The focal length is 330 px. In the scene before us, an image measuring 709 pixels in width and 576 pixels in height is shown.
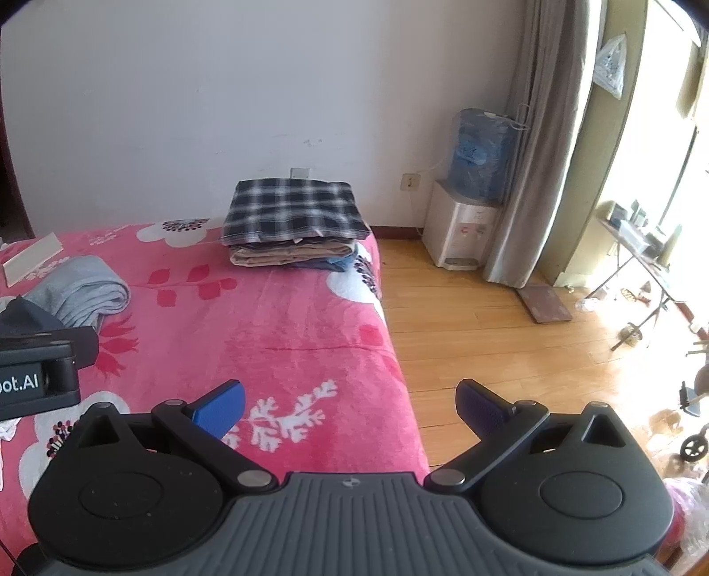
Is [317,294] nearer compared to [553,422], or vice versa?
[553,422]

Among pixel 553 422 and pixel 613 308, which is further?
pixel 613 308

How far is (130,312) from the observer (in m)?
0.47

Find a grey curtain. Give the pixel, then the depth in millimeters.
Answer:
(545, 146), 942 millimeters

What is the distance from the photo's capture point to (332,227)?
515mm

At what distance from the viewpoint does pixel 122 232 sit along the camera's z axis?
24.90 inches

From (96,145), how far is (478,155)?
1.59 meters

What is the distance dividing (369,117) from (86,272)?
3.626 ft

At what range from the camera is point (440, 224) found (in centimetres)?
135.0

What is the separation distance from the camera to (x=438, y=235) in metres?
1.38

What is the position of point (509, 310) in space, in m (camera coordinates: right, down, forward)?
(0.639, 0.030, 1.265)

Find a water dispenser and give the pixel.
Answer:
(465, 213)

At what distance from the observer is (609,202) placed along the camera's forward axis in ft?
3.50

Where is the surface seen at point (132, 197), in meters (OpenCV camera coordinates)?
(-1.006, -0.480, 1.211)

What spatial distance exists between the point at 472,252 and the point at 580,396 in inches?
29.85

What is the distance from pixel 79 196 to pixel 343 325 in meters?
1.56

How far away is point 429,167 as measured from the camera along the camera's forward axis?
1304mm

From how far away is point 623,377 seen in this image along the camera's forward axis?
3.395 feet

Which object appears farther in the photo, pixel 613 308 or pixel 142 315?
pixel 613 308
